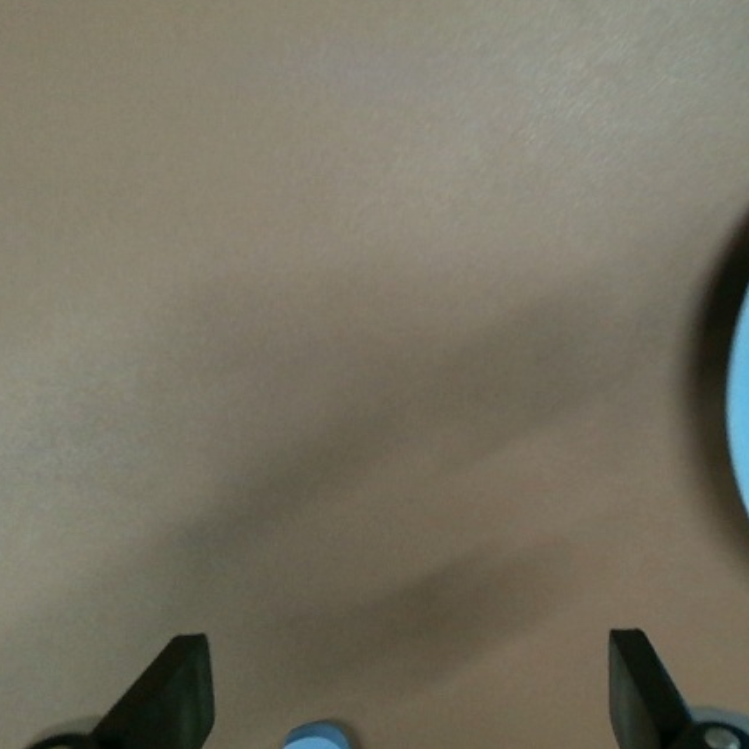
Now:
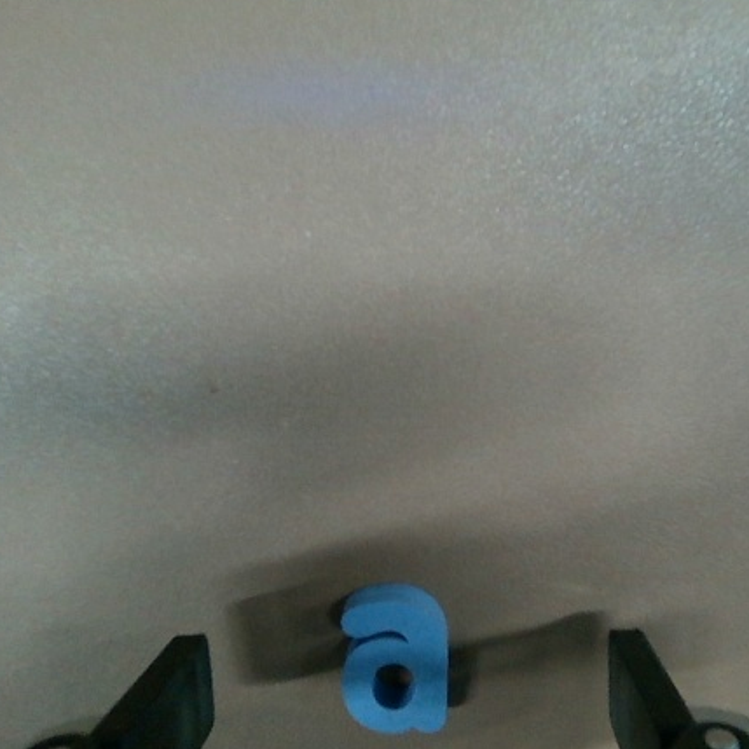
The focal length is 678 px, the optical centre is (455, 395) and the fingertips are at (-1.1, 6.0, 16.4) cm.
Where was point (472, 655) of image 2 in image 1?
out of view
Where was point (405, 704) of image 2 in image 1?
out of view
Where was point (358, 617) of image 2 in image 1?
[293, 748]
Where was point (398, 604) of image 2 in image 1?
[318, 738]
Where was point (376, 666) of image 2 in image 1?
out of view
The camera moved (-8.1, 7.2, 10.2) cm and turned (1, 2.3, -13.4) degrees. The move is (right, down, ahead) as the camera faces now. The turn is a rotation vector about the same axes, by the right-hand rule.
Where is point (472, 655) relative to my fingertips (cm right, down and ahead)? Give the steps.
Match in image 1: out of view, so can't triangulate
Estimated depth ≈ 15.6 cm
Right of the camera = (x − centre x) × depth / focal length = (472 − 455) × 15.6 / 678 = 0.4 cm
Down from the camera = (y − centre y) × depth / focal length = (655 − 395) × 15.6 / 678 = 6.0 cm
Offset = (right, down, depth) − fingertips = (0.4, 6.0, 15.6) − (-1.1, 6.0, 16.4) = (1.5, 0.0, -0.8) cm
Between the fingers? yes
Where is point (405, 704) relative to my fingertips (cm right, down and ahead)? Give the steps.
Match in image 1: out of view, so can't triangulate
Estimated depth ≈ 15.2 cm
Right of the camera = (x − centre x) × depth / focal length = (405 − 455) × 15.2 / 678 = -1.1 cm
Down from the camera = (y − centre y) × depth / focal length = (704 − 395) × 15.2 / 678 = 6.9 cm
Offset = (right, down, depth) − fingertips = (-1.1, 6.9, 15.2) − (-1.1, 6.0, 16.4) = (0.0, 0.9, -1.2) cm
Between the fingers? yes
